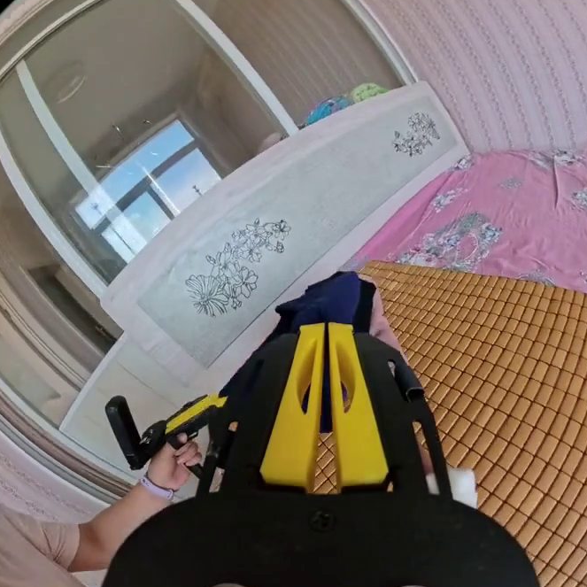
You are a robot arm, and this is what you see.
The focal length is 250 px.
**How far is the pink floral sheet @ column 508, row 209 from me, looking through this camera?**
20.5 in

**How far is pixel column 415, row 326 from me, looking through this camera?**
17.8 in

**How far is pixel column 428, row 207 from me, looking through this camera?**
32.2 in

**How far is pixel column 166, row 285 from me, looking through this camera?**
27.6 in

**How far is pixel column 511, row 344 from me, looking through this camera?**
11.1 in

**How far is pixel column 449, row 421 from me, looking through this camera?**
10.6 in

